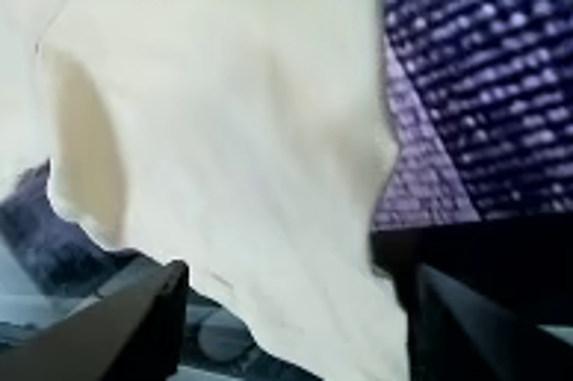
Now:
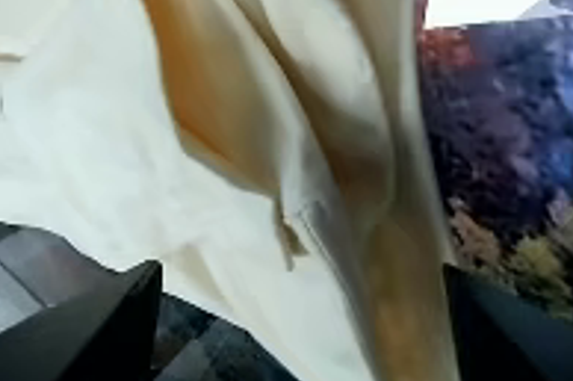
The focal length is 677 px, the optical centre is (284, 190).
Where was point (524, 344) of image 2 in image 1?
on the gripper
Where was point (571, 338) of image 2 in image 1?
on the gripper
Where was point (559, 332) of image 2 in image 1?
on the gripper
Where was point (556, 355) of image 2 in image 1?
on the gripper
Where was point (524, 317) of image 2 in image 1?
on the gripper
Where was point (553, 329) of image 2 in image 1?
on the gripper
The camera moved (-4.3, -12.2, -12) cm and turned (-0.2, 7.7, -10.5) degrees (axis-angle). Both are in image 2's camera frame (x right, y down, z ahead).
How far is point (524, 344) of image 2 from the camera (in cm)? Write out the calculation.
In image 1: it moves with the camera, so can't triangulate
Estimated depth ~ 13.5 cm
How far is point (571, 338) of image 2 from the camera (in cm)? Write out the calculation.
In image 1: it moves with the camera, so can't triangulate
Estimated depth ~ 13.5 cm
